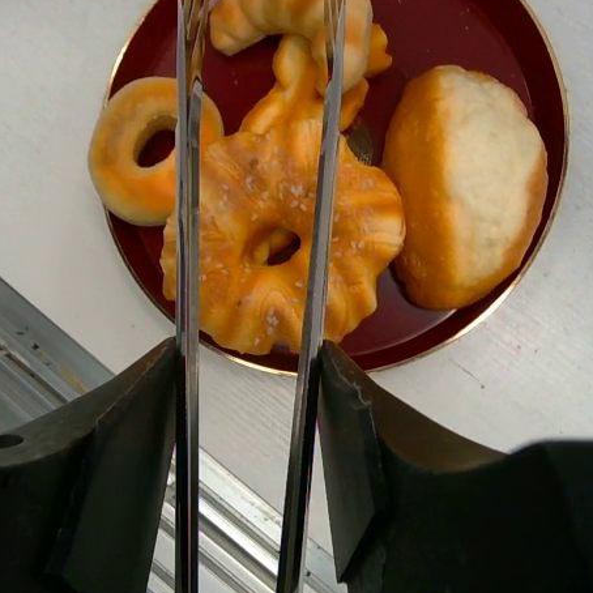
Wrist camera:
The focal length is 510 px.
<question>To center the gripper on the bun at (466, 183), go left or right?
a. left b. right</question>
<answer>b. right</answer>
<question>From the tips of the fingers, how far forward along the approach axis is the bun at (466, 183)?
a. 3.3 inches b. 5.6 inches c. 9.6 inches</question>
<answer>b. 5.6 inches</answer>
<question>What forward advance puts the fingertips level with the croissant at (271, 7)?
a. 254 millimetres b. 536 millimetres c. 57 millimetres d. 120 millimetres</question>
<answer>a. 254 millimetres</answer>
